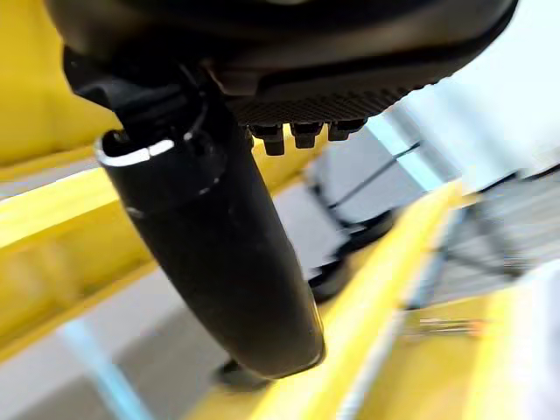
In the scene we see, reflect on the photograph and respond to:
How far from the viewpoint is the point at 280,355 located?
83 mm

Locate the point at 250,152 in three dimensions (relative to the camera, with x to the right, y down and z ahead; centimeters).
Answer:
(-0.7, -1.6, 6.5)

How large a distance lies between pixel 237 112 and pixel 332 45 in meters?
0.028

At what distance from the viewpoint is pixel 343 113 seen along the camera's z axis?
6.8 centimetres

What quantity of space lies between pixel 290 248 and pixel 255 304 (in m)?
0.018

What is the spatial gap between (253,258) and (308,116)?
1.54 inches

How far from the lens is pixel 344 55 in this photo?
46 millimetres

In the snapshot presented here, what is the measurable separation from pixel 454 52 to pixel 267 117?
0.040 meters

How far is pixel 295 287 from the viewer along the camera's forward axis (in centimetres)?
7.6

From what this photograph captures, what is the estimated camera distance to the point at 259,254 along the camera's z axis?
6.5 cm

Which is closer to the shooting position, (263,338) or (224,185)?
(224,185)

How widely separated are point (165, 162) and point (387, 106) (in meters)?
0.053

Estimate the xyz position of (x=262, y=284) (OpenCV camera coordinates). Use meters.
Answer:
(-0.004, 0.018, 0.068)

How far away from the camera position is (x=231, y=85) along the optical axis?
54 millimetres

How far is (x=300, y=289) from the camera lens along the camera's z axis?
79 mm

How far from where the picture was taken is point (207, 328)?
0.075 meters

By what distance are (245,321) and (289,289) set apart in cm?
1.5

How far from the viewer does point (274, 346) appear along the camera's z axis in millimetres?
81

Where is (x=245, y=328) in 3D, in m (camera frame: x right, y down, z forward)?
(-0.009, 0.031, 0.074)

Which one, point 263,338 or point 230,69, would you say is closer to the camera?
point 230,69
